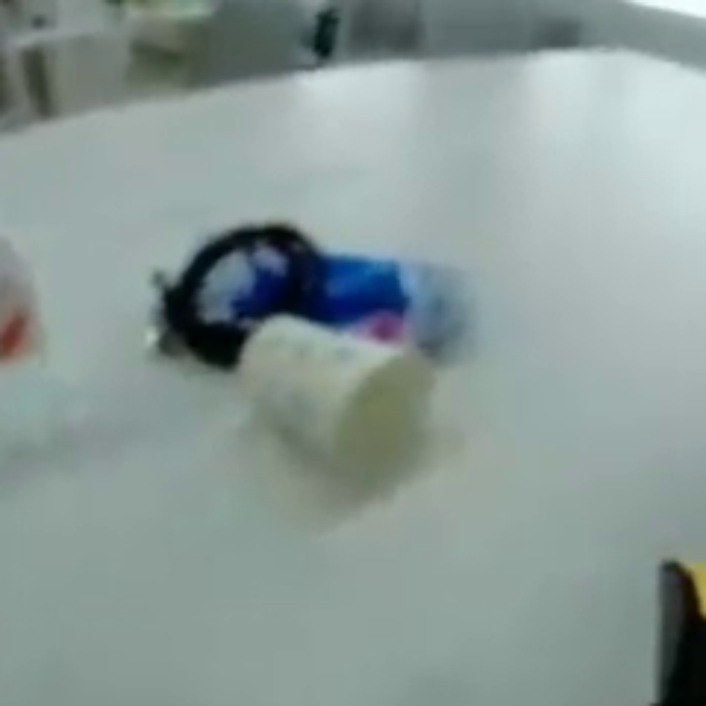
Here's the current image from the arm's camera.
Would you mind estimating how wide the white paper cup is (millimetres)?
61
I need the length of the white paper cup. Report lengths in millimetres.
100
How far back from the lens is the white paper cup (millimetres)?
281
